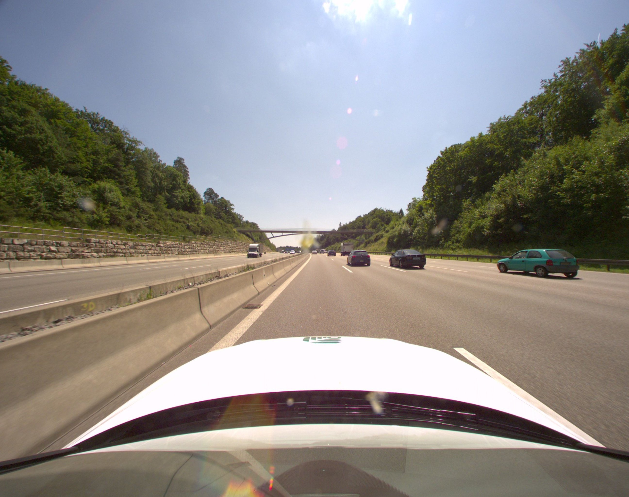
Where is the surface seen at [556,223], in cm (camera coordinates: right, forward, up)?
(2394, 2368, 236)

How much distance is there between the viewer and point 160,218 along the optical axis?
4961 centimetres

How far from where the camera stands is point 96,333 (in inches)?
99.0

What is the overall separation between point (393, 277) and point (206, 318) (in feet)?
31.2

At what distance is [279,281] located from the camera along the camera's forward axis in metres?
11.3

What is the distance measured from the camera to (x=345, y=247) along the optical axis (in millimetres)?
54139

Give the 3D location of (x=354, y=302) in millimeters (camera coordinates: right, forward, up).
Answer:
(1016, 6683, -1547)

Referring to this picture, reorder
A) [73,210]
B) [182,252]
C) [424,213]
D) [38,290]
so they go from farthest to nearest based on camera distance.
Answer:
[424,213] > [182,252] > [73,210] > [38,290]

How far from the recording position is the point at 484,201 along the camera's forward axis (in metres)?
36.7

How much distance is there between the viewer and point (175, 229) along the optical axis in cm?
5224

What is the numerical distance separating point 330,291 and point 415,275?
6978mm

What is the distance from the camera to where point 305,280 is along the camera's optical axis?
11483 mm

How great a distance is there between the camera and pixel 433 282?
33.4 feet

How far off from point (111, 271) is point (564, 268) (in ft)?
94.1

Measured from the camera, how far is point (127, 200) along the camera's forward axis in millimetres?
44090

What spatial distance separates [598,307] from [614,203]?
2097 cm

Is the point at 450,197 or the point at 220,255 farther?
the point at 220,255

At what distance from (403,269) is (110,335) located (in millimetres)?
16801

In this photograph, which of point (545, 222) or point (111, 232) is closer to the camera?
point (545, 222)

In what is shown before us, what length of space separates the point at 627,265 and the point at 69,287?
3256 cm

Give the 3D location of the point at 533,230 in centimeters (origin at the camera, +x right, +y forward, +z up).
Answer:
(2255, 2467, 168)

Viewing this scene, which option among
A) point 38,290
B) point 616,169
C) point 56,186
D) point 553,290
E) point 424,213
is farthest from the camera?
point 424,213

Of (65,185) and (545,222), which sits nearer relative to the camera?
(545,222)
